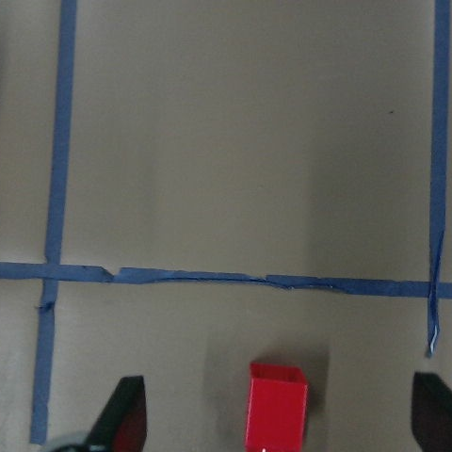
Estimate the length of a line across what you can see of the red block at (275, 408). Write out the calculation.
Actual size: about 3.1 cm
Endpoints: (247, 407), (305, 411)
Apparent size = sqrt((305 - 247)^2 + (411 - 407)^2) = 58 px
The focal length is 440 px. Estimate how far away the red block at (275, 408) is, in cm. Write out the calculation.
Distance from the camera = focal length * actual size / apparent size = 440 * 3.1 / 58 = 23.5 cm
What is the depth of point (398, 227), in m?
0.271
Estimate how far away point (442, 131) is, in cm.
27.4
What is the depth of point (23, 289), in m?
0.267
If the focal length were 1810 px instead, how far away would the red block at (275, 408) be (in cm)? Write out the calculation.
Distance from the camera = focal length * actual size / apparent size = 1810 * 3.1 / 58 = 96.7 cm
